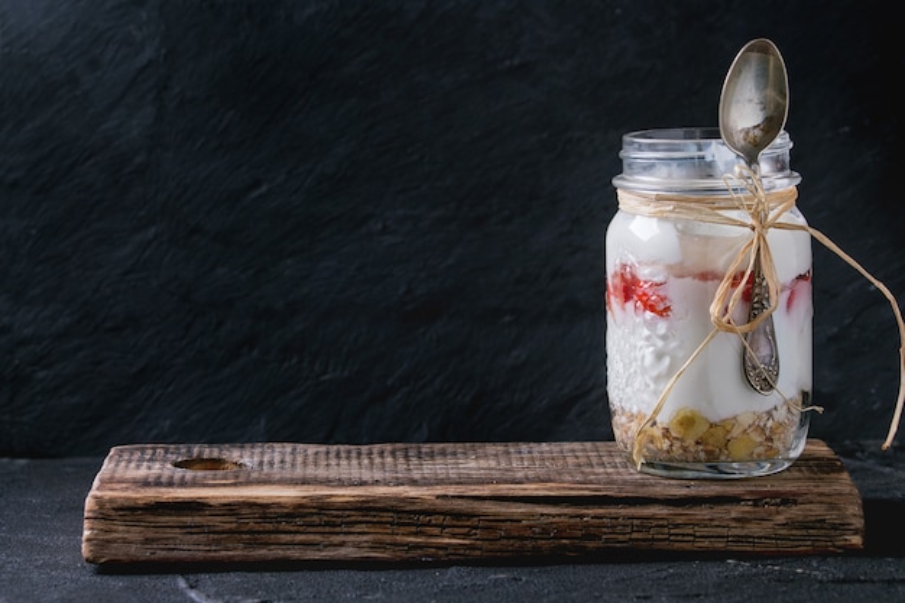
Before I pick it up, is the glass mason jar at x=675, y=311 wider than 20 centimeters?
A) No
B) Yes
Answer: A
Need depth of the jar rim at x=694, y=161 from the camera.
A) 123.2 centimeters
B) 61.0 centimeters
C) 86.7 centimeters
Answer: C
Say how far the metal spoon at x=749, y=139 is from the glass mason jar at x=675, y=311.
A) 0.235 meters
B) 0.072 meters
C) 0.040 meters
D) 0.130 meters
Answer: B
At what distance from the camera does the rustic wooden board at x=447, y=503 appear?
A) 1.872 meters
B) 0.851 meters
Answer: B
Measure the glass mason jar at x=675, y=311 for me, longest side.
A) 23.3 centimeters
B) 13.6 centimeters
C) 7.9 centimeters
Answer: B
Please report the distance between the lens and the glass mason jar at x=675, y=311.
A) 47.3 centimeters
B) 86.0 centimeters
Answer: B
